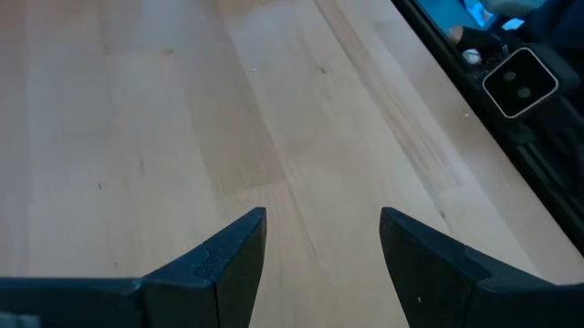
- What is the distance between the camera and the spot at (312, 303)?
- 161 mm.
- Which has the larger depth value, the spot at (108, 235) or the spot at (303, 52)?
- The spot at (303, 52).
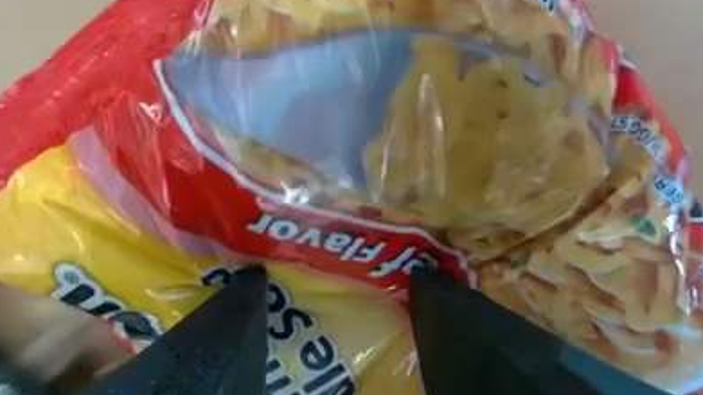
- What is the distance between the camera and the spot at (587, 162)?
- 88 mm.
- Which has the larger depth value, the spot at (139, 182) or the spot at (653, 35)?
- The spot at (653, 35).
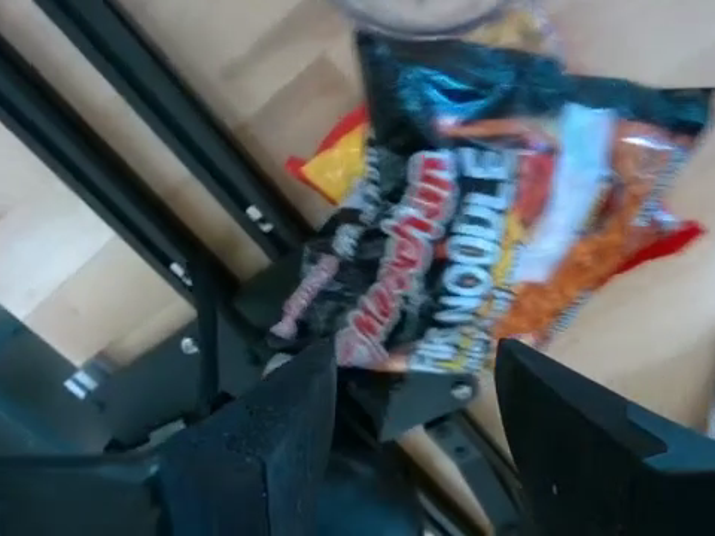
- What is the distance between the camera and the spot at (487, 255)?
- 151 mm.
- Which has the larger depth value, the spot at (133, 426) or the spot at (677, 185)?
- The spot at (133, 426).
